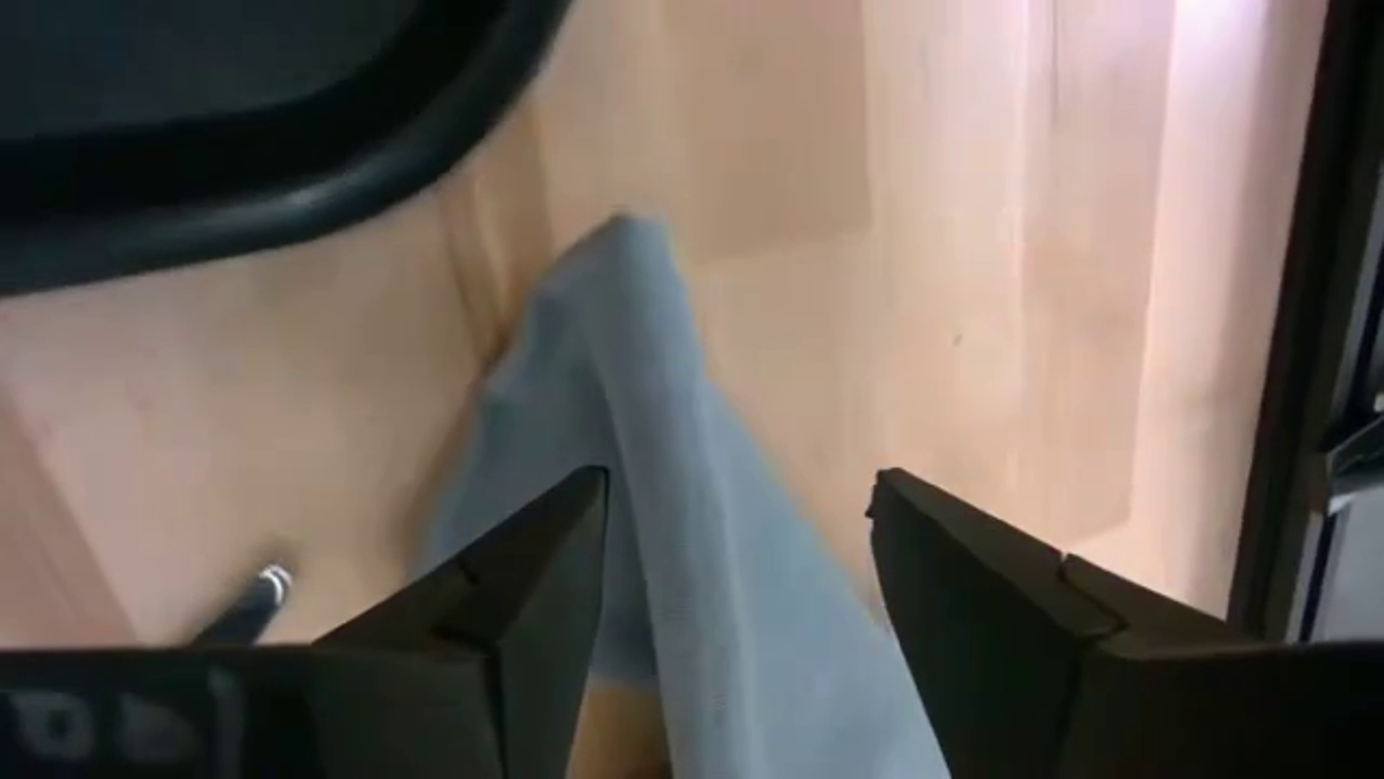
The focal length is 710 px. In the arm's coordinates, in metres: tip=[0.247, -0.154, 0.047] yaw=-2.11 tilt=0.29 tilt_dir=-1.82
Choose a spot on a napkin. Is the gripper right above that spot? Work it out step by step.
Napkin: at (651, 436)
Spot straight below the gripper: (660, 399)
Gap right in the image ≈ -0.002 m
Gap up in the image ≈ -0.008 m
Image right, in the arm's axes = (cos(yaw), sin(yaw)) = (cos(-2.11), sin(-2.11)) = (-0.513, -0.858)
Image up, in the arm's axes = (-sin(yaw), cos(yaw)) = (0.858, -0.513)
Move = gap right × image right + gap up × image up = -0.002 × (-0.513, -0.858) + (-0.008) × (0.858, -0.513) = (-0.006, 0.006) m
Goal = tip + move = (0.247, -0.154) + (-0.006, 0.006) = (0.241, -0.148) m
Length of the move = √((-0.006)² + 0.006²) = 0.008 m
Lined up (within 0.02 m)? 0.008 < 0.02, so yes
